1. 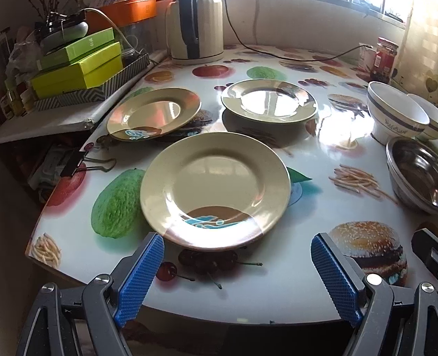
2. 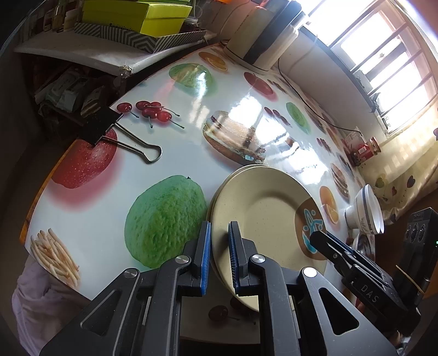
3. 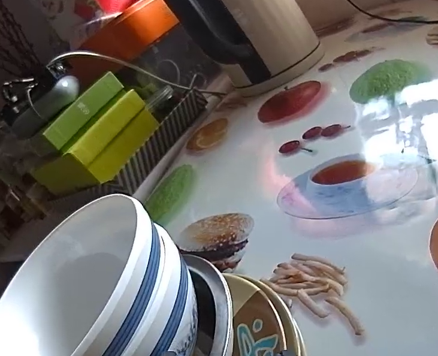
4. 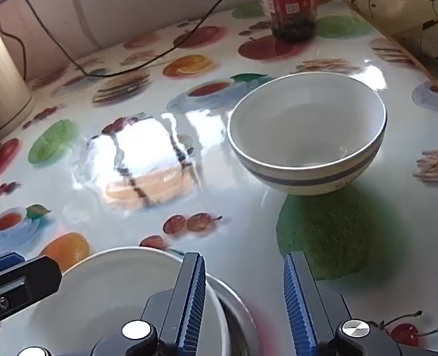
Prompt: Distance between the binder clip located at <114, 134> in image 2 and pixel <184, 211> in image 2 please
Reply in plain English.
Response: The distance is about 11 cm.

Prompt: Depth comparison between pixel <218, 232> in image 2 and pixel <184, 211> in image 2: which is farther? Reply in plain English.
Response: It's pixel <184, 211> in image 2.

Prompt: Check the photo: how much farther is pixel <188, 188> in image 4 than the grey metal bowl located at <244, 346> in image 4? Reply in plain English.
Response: I'd say 15 cm.

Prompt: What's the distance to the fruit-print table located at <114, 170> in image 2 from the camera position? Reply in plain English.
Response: It's roughly 13 cm from the lens.

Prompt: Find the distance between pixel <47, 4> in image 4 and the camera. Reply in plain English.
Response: Roughly 60 cm from the viewpoint.

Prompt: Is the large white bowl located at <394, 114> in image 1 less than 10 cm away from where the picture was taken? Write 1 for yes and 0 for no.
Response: 0

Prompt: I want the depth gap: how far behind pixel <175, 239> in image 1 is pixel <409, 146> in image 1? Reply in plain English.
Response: 3 cm farther.

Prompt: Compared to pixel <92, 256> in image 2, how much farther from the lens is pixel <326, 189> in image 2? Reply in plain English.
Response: 19 cm more distance.

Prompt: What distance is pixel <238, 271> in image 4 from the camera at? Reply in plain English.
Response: 23 cm or so.

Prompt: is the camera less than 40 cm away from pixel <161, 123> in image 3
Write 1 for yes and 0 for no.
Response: 0

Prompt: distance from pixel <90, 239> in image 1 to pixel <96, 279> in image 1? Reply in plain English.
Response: Best guess: 14 cm.

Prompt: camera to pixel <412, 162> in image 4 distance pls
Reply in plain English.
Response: About 25 cm from the camera.

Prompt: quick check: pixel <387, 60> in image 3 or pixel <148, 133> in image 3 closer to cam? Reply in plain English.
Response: Pixel <387, 60> in image 3 is the nearer one.

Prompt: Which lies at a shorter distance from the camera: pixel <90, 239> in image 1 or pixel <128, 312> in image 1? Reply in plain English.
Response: Should be pixel <128, 312> in image 1.

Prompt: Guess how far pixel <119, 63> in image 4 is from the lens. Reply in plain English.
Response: It's roughly 58 cm from the lens.

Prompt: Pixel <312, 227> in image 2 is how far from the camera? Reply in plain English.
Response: Roughly 17 cm from the viewpoint.

